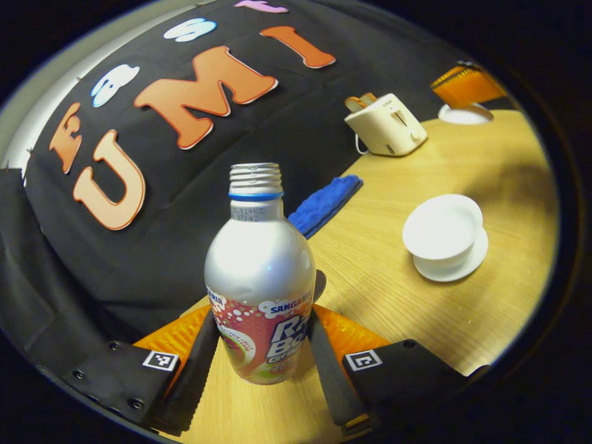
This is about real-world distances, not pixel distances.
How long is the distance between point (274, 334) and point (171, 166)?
516 mm

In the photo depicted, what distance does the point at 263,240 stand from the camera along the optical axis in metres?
0.09

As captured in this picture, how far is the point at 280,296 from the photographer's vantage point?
3.37 inches

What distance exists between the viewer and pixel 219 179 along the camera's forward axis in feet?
1.58

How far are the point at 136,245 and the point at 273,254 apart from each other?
0.59 meters

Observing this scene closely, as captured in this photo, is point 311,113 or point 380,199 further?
point 311,113

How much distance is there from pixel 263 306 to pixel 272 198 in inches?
2.30

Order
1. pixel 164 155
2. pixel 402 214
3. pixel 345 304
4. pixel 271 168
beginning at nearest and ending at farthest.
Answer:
pixel 271 168 → pixel 345 304 → pixel 402 214 → pixel 164 155

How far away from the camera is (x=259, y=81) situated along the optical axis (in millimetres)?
411

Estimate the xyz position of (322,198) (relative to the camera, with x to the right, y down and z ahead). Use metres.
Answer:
(0.068, -0.068, 0.495)

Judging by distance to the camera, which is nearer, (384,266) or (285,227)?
(285,227)

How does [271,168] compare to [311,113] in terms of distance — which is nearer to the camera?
[271,168]

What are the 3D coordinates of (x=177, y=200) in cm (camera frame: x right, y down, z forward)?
(-31.4, -7.0, 45.8)

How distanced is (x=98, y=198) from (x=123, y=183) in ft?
0.42

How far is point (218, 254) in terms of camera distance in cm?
8.8

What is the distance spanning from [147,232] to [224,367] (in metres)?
0.47

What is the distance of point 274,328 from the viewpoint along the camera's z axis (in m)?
0.09

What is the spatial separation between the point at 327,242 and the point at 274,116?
40.5 centimetres

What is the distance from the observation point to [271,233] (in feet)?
0.30

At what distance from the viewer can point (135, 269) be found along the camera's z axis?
464mm

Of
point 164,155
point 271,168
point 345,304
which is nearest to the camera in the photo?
point 271,168

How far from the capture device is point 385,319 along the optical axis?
0.540 ft

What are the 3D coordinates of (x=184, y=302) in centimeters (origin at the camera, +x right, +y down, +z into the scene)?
(-37.3, 32.3, 55.1)
